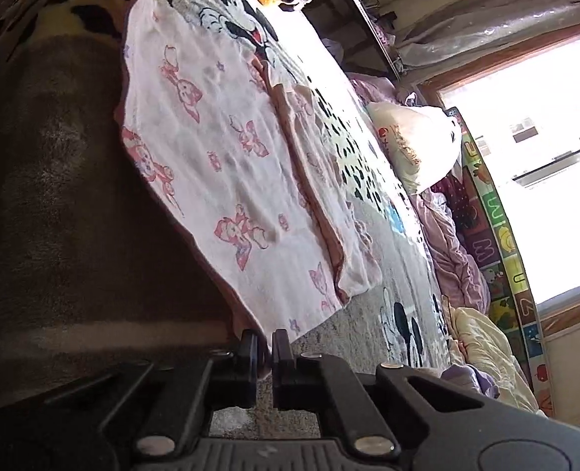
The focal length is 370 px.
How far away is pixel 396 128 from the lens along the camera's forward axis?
1312mm

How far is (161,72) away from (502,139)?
208.8 cm

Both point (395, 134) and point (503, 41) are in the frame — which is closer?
point (395, 134)

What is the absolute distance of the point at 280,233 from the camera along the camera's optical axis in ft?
0.97

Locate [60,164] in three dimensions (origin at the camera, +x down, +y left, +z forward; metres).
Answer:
(-0.035, 0.107, 0.149)

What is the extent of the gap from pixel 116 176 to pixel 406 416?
16.9 cm

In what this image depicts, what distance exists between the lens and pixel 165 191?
7.40 inches

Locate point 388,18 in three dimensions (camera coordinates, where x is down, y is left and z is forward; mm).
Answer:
(-1444, -675, 2109)

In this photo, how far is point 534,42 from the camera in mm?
1652

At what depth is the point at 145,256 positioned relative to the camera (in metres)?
0.17

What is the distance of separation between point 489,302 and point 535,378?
497 mm

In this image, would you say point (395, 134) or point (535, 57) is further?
point (535, 57)

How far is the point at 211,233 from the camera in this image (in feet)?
0.70

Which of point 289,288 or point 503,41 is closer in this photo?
point 289,288

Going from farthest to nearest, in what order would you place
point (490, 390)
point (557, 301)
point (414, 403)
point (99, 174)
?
1. point (557, 301)
2. point (490, 390)
3. point (99, 174)
4. point (414, 403)

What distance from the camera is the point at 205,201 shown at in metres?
0.22

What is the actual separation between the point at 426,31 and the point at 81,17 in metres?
2.22

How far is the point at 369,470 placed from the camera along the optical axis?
0.05m

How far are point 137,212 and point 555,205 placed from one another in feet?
6.93

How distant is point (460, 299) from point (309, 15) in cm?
193.9

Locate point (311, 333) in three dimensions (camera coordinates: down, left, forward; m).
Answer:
(0.075, -0.017, 0.282)

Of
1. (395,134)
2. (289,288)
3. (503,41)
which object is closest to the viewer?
(289,288)

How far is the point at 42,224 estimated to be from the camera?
134 millimetres
